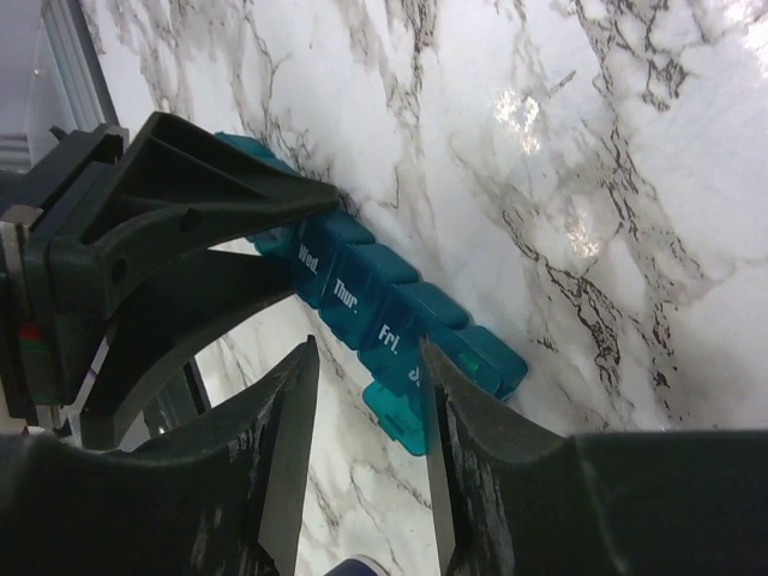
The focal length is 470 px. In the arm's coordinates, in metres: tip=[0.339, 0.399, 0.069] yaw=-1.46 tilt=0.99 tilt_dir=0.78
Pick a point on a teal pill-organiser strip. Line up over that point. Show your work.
Teal pill-organiser strip: pixel (369, 294)
Spot straight below the gripper: (424, 335)
Error right in the picture ≈ -0.028 m
Error up in the picture ≈ 0.012 m
Picture right, in the arm's axes = (cos(yaw), sin(yaw)) = (cos(-1.46), sin(-1.46)) = (0.111, -0.994)
Picture up, in the arm's axes = (-sin(yaw), cos(yaw)) = (0.994, 0.111)
Move = error right × picture right + error up × picture up = -0.028 × (0.111, -0.994) + 0.012 × (0.994, 0.111) = (0.009, 0.029) m
Target = tip + move = (0.339, 0.399) + (0.009, 0.029) = (0.348, 0.428) m
Distance to move = √(0.009² + 0.029²) = 0.030 m
Lined up to begin with (within 0.02 m)? 0.030 ≥ 0.02, so no
